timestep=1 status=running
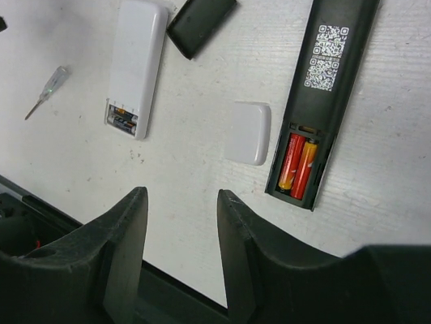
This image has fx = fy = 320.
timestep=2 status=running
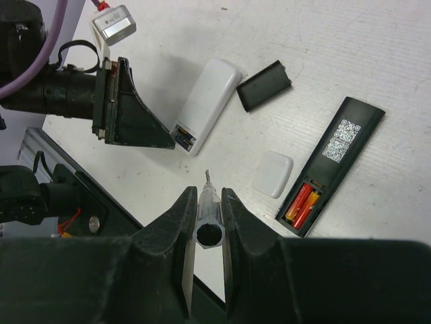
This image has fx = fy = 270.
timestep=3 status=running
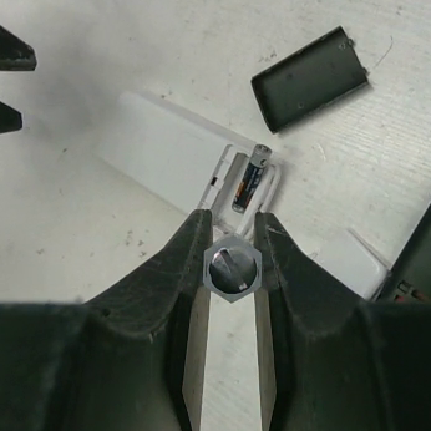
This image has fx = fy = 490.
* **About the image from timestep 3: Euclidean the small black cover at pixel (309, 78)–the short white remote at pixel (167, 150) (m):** 0.098
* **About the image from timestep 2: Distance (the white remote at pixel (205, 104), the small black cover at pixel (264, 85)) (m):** 0.080
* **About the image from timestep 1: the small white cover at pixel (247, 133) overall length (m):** 0.050
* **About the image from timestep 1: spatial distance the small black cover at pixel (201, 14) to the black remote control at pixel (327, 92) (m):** 0.126
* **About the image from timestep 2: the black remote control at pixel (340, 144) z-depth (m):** 0.260
